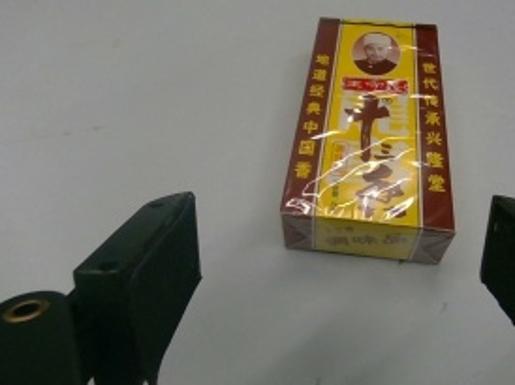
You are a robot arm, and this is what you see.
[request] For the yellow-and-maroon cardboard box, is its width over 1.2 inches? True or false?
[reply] true
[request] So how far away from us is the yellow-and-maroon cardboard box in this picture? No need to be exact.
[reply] about 6 inches
